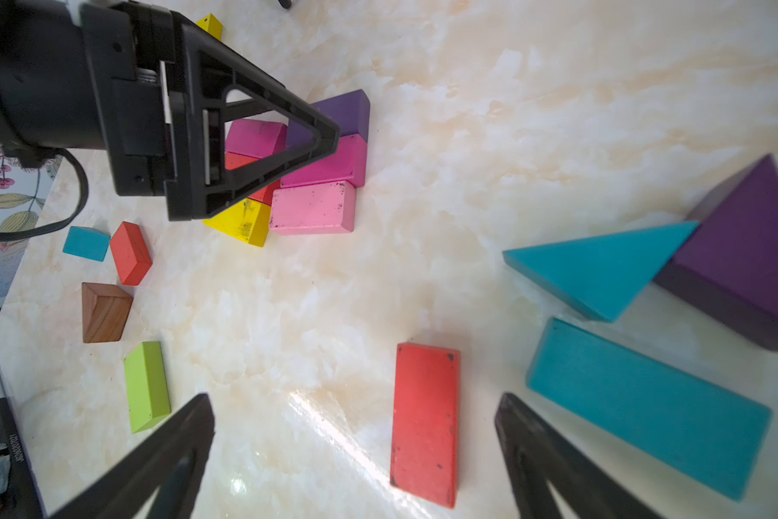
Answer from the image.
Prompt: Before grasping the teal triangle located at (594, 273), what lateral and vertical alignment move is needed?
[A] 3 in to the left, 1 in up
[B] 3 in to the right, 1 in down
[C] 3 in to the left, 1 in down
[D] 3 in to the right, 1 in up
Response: D

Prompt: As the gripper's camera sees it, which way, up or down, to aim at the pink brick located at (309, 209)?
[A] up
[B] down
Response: A

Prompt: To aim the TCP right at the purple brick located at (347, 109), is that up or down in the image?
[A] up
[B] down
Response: A

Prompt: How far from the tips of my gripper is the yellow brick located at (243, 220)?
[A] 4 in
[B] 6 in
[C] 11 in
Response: B

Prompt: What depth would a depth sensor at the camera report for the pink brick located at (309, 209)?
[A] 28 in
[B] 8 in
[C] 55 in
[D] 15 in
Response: B

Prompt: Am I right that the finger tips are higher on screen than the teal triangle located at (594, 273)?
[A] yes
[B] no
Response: B

